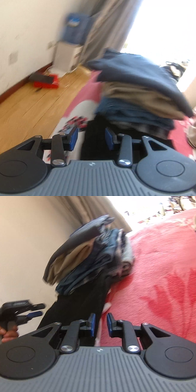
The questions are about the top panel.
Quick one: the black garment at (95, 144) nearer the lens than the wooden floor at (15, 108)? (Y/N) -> Y
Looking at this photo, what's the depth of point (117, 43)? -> ~133.5 cm
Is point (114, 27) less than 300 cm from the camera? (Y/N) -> Y
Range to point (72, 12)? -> ~103.9 cm
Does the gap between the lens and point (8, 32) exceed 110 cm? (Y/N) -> N
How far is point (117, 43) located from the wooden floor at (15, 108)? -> ~136.3 cm
